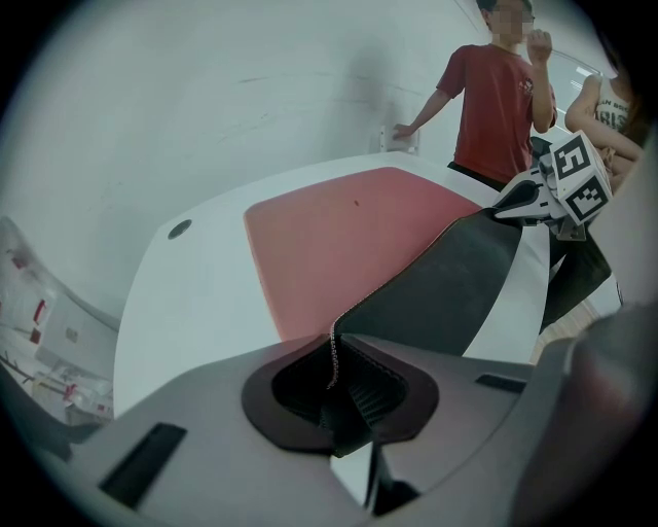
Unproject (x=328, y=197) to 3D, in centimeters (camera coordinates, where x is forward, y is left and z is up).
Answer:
(26.5, 0.4, 11.5)

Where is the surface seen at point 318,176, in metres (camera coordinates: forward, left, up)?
(0.356, 0.031, 0.211)

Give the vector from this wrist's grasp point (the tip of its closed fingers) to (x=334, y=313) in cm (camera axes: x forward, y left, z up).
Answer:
(2.0, 0.5, 0.8)

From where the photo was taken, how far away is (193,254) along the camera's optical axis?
0.673ft

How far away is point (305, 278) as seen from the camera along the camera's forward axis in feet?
0.512

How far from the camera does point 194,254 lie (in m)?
0.205

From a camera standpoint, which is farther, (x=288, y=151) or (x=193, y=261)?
(x=288, y=151)

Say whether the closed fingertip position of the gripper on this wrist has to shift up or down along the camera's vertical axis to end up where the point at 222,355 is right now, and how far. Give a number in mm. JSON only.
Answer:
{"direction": "down", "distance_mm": 34}

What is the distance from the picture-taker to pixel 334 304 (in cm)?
13.6

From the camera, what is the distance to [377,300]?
0.435 feet

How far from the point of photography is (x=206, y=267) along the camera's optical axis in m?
0.185

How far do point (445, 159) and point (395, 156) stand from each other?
3.113 feet

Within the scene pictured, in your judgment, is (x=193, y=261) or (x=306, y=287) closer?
(x=306, y=287)

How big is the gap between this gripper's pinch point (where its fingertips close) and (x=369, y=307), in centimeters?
3.5

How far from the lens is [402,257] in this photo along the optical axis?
164 mm

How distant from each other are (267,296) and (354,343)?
9.5 centimetres

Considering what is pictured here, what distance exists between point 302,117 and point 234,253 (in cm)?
56.0

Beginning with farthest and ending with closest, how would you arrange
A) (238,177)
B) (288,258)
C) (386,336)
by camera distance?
(238,177) > (288,258) > (386,336)

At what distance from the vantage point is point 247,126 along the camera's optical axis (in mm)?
364

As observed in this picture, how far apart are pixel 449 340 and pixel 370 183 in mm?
298

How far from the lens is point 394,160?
44.0cm

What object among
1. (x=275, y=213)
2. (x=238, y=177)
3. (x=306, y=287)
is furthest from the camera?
(x=238, y=177)

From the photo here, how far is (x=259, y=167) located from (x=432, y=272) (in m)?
0.589

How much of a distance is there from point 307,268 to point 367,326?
0.276 ft

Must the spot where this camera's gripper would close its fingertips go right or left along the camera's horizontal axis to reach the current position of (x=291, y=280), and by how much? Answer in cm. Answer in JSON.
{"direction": "left", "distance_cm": 4.8}

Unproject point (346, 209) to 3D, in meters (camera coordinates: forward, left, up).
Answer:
(0.234, -0.025, 0.081)

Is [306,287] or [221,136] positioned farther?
[221,136]
